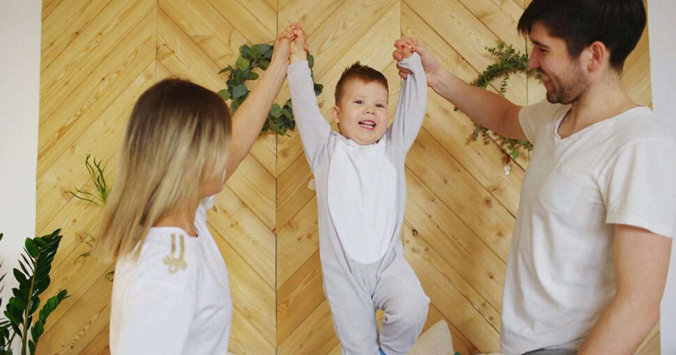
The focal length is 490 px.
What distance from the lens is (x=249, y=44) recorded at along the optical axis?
2.48 m

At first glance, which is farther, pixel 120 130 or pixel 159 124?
pixel 120 130

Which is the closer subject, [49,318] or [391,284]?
[391,284]

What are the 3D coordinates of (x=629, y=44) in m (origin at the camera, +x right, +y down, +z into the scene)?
(0.75, -0.34, 1.26)

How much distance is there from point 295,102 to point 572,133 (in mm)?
899

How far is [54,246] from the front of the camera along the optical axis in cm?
220

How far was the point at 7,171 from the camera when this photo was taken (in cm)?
260

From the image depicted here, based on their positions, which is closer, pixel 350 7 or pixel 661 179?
pixel 661 179

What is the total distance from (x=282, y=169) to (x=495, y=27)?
1.25 metres

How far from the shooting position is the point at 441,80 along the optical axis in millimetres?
1844

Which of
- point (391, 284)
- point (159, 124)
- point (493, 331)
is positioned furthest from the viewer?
point (493, 331)

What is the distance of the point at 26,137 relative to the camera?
2627 millimetres

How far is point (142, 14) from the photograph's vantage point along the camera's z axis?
2.58 metres

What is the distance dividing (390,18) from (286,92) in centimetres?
63

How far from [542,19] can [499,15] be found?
116 centimetres

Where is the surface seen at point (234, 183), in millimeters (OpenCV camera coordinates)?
(-520, 28, 2461)

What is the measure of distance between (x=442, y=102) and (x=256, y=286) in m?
1.29

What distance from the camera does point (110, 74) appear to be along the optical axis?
2588 mm

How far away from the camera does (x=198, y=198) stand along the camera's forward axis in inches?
46.3

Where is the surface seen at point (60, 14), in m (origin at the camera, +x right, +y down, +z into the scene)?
(-1.48, -0.87, 2.64)

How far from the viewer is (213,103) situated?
3.76 ft

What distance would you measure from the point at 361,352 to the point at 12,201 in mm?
2083

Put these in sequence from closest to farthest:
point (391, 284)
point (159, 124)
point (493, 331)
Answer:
point (159, 124) < point (391, 284) < point (493, 331)
